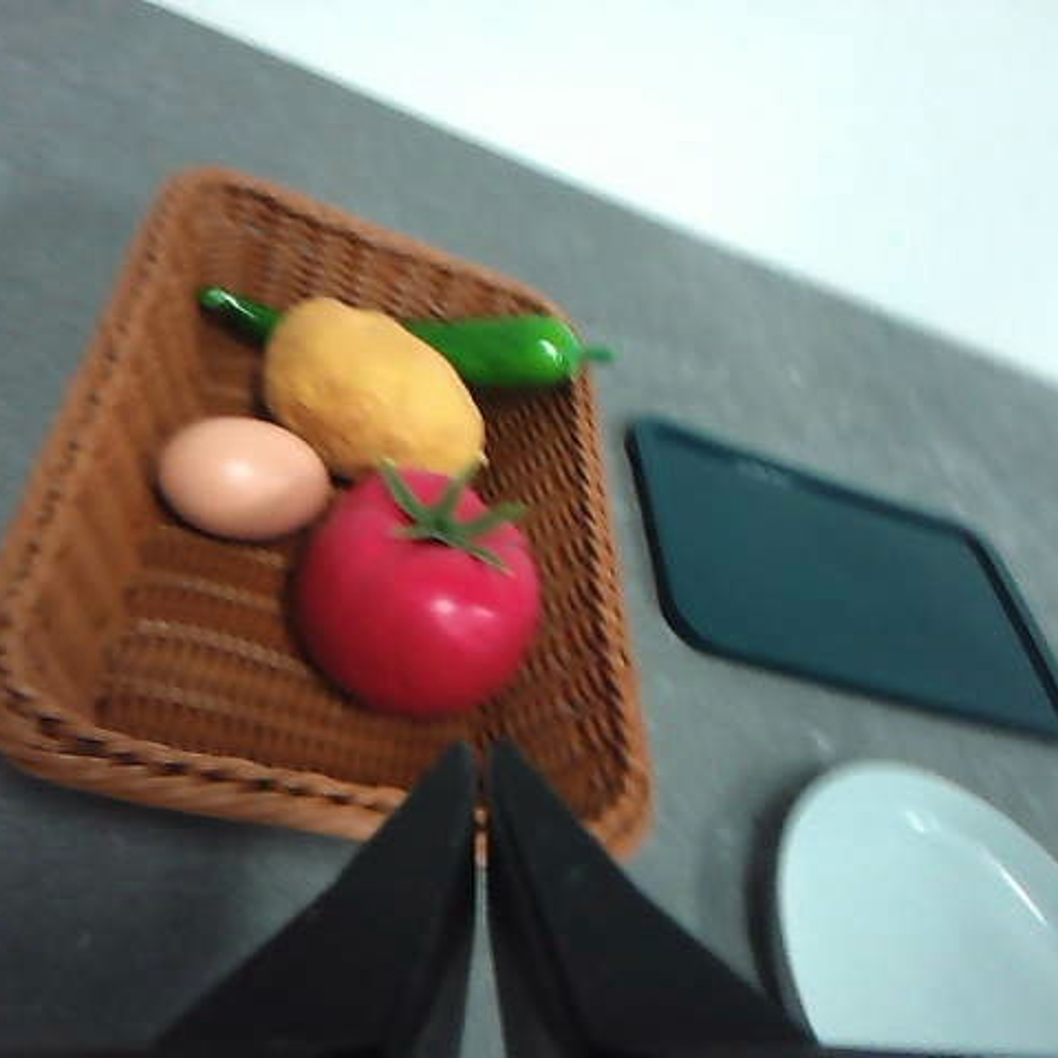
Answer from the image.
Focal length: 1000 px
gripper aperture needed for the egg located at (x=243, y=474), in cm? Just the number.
6.0
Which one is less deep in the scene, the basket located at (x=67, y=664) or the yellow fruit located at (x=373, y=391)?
basket
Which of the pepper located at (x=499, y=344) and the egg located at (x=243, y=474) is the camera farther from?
pepper
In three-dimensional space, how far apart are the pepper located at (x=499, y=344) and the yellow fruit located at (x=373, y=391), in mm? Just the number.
81
